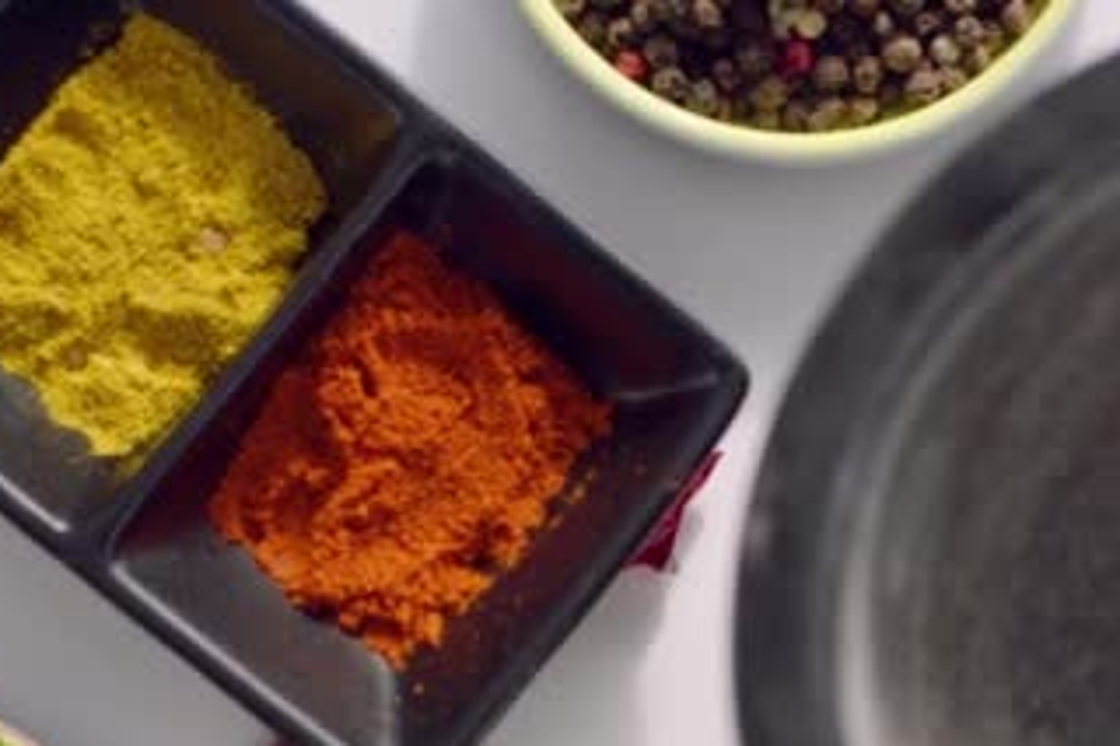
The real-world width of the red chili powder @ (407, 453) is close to 3.8 centimeters.
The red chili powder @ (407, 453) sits 55.1 centimeters from the camera.
